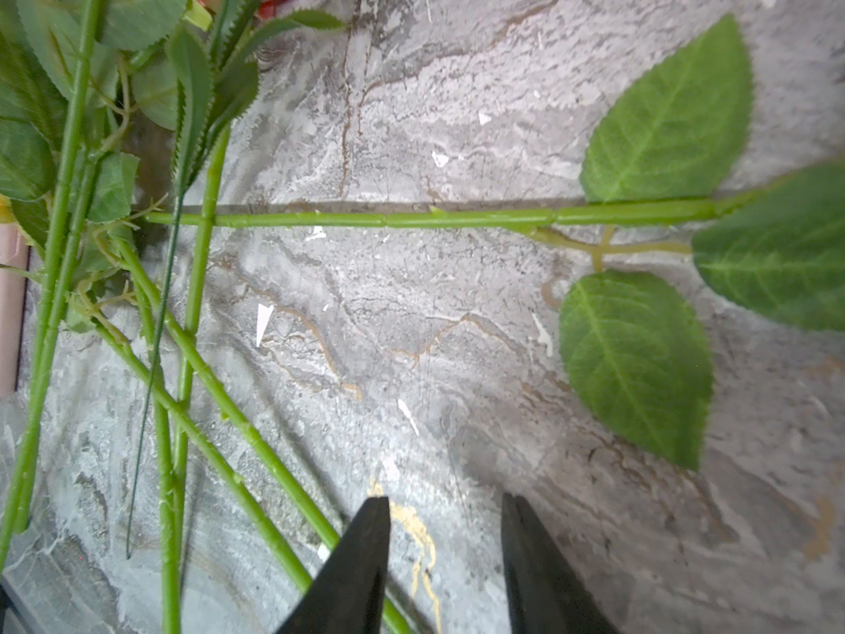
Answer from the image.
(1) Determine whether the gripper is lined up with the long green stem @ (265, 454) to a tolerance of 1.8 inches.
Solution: no
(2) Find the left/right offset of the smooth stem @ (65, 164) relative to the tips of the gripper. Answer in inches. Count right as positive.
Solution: -7.2
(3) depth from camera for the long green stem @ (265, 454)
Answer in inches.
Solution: 5.6
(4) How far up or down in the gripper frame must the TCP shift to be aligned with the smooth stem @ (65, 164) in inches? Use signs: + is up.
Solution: 2.8
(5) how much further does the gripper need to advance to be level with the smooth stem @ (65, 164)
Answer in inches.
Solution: 4.5
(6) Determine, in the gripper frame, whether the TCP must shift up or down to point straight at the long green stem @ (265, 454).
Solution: down
